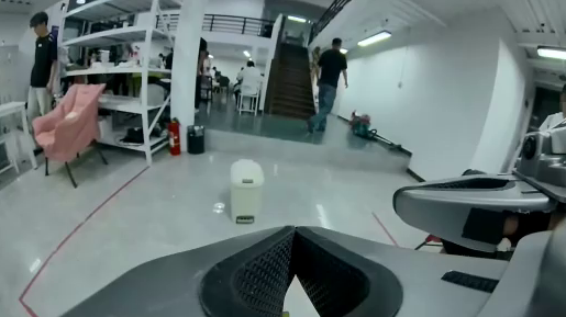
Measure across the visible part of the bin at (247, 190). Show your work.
Actual size: about 20.2 cm
Edges: (230, 191), (262, 191)
Size in the image = 262 - 230 = 32 px
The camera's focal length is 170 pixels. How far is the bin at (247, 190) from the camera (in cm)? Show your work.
Depth = focal length * actual size / size in the image = 170 * 20.2 / 32 = 107.3 cm
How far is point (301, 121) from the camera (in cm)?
374.2
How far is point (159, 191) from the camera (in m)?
1.182
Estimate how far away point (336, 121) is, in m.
4.747
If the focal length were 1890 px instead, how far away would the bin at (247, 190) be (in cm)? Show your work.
Depth = focal length * actual size / size in the image = 1890 * 20.2 / 32 = 1193.1 cm
